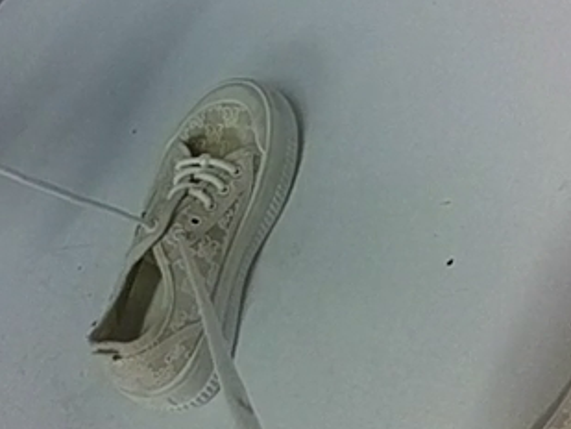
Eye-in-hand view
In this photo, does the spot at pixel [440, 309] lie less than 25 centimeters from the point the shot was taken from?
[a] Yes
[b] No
b
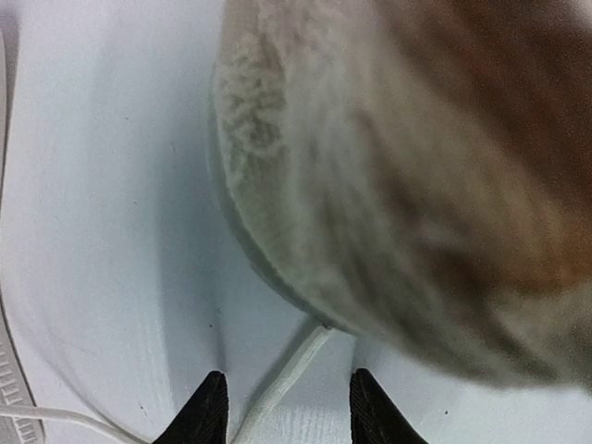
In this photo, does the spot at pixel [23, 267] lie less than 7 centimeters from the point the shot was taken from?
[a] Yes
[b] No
b
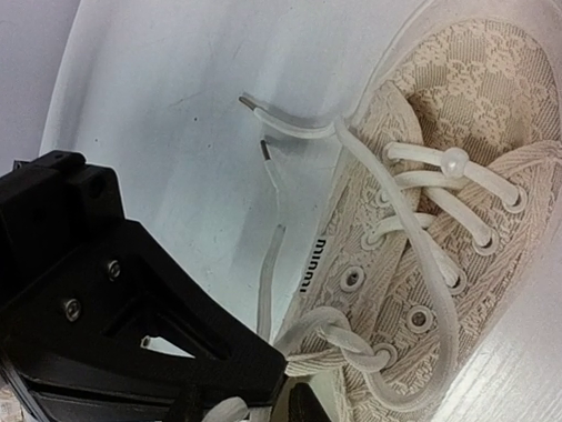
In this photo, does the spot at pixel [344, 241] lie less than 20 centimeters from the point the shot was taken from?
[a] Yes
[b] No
a
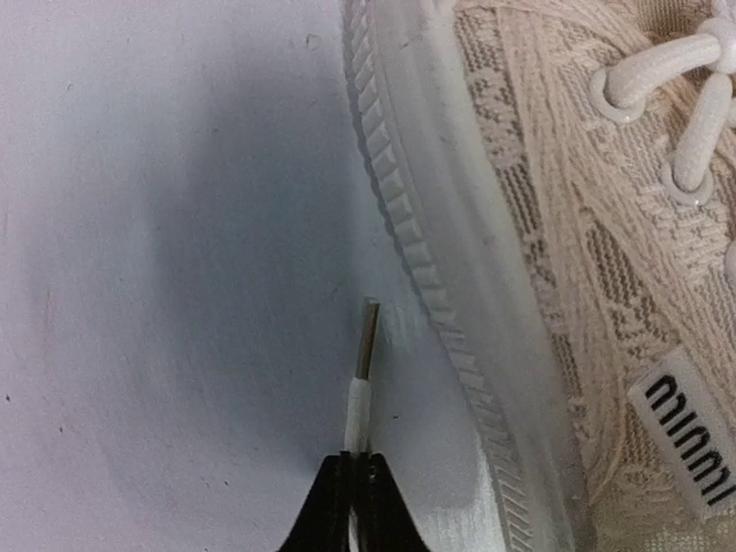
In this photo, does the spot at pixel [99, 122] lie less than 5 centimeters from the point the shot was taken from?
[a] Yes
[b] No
b
